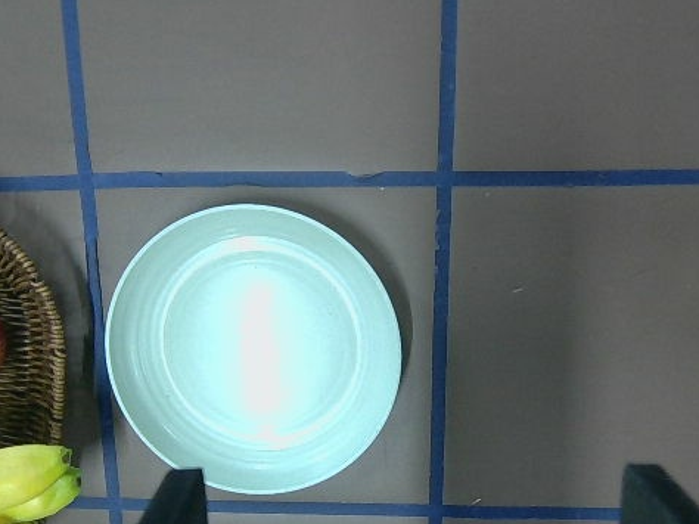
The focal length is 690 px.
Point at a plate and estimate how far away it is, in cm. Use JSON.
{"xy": [254, 331], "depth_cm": 47.0}
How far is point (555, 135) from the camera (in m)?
0.438
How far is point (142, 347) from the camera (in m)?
0.470
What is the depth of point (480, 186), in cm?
44.8
